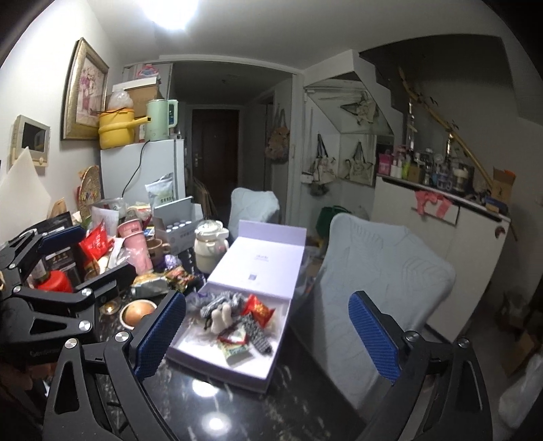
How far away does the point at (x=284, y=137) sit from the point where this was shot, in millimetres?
2150 mm
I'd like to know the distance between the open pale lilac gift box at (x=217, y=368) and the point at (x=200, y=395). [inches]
2.8 in
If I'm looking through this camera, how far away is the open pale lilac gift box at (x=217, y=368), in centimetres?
29.5 cm
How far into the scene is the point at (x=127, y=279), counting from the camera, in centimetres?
12.4 cm
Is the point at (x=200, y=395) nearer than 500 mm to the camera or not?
yes
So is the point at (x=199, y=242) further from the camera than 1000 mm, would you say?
no
